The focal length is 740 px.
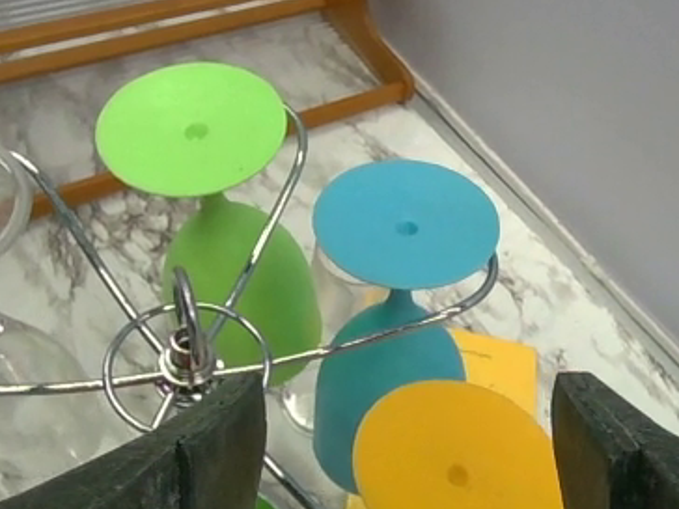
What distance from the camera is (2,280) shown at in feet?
2.126

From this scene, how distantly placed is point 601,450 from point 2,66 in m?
0.782

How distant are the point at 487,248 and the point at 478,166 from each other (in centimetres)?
54.0

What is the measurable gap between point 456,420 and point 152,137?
167 millimetres

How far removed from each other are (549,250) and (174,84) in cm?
51.6

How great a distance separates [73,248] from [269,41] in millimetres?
347

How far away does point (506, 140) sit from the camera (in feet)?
2.639

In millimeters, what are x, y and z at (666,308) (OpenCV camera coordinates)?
(330, 54, 703)

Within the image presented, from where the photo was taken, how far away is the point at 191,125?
0.317 m

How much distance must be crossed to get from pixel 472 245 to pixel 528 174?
21.06 inches

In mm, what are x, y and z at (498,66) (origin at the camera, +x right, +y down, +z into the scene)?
(168, -198, 768)

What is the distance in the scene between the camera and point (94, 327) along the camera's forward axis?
632mm

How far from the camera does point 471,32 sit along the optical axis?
78.4cm

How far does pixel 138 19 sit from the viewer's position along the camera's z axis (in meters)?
0.633

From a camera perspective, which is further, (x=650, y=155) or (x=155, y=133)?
(x=650, y=155)

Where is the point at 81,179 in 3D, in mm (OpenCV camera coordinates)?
(-235, -68, 721)

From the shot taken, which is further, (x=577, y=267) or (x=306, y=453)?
(x=577, y=267)

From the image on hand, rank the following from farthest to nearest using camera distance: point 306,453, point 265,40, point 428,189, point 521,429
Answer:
point 265,40, point 306,453, point 428,189, point 521,429

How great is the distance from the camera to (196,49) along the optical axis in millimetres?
850

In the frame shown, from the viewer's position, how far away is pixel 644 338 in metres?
0.697

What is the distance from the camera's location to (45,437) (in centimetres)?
57.2

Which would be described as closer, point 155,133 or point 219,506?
point 219,506

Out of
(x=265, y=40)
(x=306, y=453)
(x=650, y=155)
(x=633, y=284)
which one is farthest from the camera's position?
(x=265, y=40)
